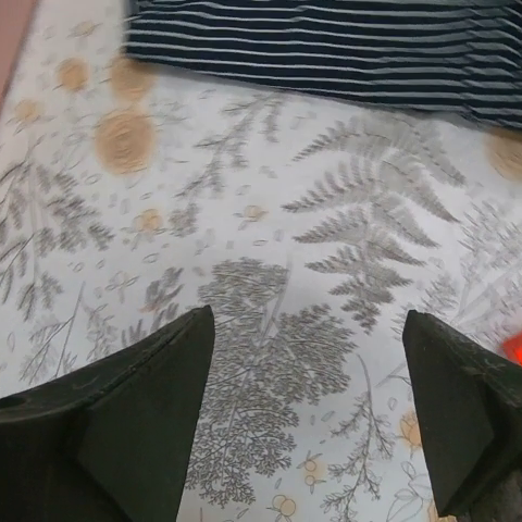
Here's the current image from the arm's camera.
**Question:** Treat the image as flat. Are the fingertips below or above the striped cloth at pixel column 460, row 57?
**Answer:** below

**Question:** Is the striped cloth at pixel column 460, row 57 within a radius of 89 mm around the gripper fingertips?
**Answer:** no

